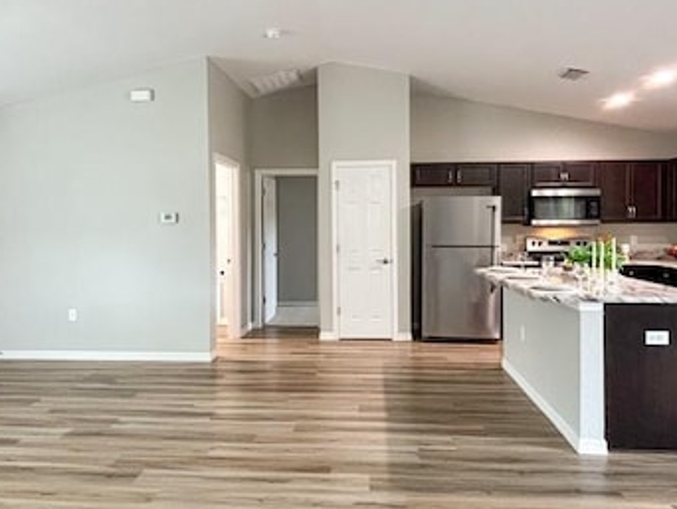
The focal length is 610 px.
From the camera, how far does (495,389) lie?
4.93 m

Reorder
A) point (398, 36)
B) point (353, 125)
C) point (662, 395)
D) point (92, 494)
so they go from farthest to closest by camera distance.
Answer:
point (353, 125), point (398, 36), point (662, 395), point (92, 494)

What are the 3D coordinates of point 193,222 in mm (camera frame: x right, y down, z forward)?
(-1422, -318, 5861)

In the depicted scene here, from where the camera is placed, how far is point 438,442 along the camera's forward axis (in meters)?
3.72

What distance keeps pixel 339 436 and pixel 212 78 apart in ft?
12.6

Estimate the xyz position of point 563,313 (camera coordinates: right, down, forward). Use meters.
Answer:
(1.41, 0.37, 3.90)

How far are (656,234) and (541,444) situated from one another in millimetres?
4928

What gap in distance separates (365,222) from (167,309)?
8.00 ft

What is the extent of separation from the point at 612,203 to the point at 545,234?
33.5 inches

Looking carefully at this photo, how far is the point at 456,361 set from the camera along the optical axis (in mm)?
5957

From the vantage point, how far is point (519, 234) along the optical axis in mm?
7638

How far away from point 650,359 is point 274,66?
467cm

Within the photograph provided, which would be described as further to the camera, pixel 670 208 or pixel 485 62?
pixel 670 208

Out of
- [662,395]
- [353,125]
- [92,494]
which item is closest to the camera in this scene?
[92,494]

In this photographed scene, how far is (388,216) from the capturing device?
7.00 metres

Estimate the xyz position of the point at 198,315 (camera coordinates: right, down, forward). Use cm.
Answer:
(-137, 59, 593)

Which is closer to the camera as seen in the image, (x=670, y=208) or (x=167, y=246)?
(x=167, y=246)

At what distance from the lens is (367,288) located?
23.2 feet

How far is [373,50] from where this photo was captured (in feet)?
19.7

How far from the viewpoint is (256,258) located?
26.3 ft

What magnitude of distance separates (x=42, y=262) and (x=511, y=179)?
540 cm

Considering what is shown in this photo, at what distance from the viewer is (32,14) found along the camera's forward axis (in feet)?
13.4
